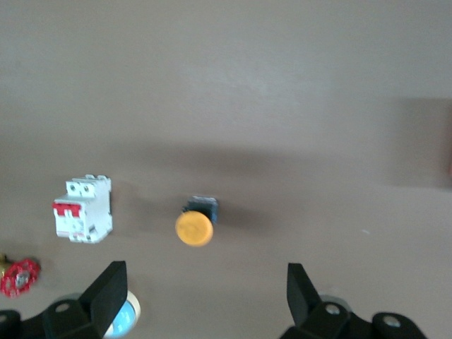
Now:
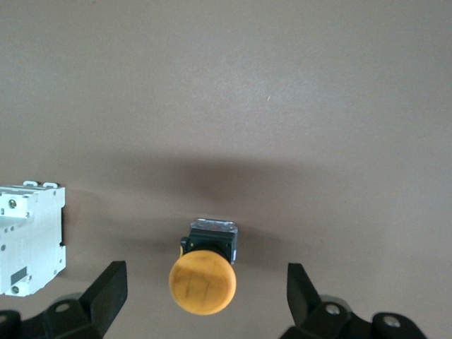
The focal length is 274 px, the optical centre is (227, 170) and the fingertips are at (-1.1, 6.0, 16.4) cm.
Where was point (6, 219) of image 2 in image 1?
[83, 197]
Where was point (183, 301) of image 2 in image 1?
[183, 237]
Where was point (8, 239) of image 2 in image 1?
[87, 208]
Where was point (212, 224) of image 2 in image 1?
[201, 199]
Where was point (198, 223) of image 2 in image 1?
[192, 198]
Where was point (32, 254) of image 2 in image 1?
[97, 218]
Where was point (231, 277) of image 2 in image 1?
[209, 225]
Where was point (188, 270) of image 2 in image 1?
[185, 221]
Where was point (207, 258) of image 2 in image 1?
[195, 215]
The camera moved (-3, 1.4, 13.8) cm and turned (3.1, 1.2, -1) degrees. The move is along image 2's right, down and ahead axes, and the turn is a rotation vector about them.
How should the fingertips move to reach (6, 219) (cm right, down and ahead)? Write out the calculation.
In image 1: (83, 197)
Lens distortion: small
Without the rotation = (83, 197) rotated by (-3.1, -1.2, 1) degrees = (74, 210)
Disparity in x = 74 − 6 = 68 px
Pixels from centre = 74 − 227 = -153 px
Depth = (focal length × move right − pixels from centre × move ahead) / disparity = (274 × (-3) − (-153) × 13.8) / 68 = (-822 − (-2111.4)) / 68 = 1289.4 / 68 = 19.0 cm
Right of the camera ≈ -15.5 cm
Down from the camera ≈ 3.5 cm
From the fingertips = (right, down, depth) − fingertips = (-15.5, 3.5, 19.0) − (-1.1, 6.0, 16.4) = (-14.4, -2.5, 2.6) cm
Would closing now pinch that exact spot? no
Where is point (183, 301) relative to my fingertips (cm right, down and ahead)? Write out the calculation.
In image 1: (183, 237)
Lens distortion: small
Without the rotation = (183, 237) rotated by (-3.1, -1.2, 1) degrees = (175, 252)
Disparity in y = 252 − 301 = -49 px
Pixels from centre = 252 − 170 = 82 px
Depth = (focal length × move down − pixels from centre × move ahead) / disparity = (274 × 1.4 − 82 × 13.8) / (-49) = (383.6 − 1131.6) / (-49) = -748 / (-49) = 15.3 cm
Right of the camera = (x − centre x) × depth / focal length = (183 − 227) × 15.3 / 274 = -2.5 cm
Down from the camera = (y − centre y) × depth / focal length = (301 − 170) × 15.3 / 274 = 7.3 cm
From the fingertips = (right, down, depth) − fingertips = (-2.5, 7.3, 15.3) − (-1.1, 6.0, 16.4) = (-1.4, 1.3, -1.1) cm
Would closing now pinch that exact spot? maybe
